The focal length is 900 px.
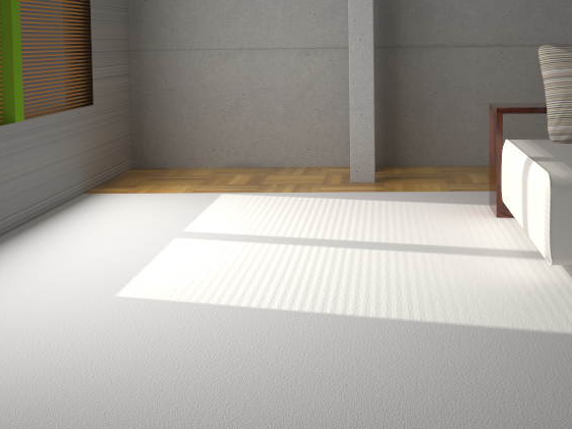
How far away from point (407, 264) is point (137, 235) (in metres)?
1.75

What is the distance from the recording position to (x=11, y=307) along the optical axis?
13.7 feet

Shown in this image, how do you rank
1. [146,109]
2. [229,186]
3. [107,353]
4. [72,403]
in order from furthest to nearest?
[146,109] → [229,186] → [107,353] → [72,403]

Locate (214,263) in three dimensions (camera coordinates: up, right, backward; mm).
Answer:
(-250, -373, -4842)

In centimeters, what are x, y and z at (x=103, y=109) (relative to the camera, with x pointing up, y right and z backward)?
(87, -151, -755)

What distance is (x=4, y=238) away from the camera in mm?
5585

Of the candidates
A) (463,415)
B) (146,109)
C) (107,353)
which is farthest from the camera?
(146,109)

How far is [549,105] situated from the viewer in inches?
215

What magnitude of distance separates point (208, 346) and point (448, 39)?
5.15 meters

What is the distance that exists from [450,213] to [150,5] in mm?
3724

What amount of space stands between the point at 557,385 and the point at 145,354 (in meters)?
1.51

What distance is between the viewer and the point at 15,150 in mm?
5828

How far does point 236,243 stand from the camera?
5.30 meters

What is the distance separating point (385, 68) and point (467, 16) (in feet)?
2.89

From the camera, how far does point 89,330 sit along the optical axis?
3.81 m

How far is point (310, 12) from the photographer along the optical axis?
316 inches

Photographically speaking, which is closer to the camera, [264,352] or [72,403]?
[72,403]

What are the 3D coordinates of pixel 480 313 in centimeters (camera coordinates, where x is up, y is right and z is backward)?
(-42, 83, -385)

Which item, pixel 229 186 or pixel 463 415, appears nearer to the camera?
pixel 463 415

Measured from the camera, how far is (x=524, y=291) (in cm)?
414

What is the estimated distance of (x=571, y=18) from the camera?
7.79 m

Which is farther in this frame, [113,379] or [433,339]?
[433,339]

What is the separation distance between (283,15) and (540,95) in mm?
2450
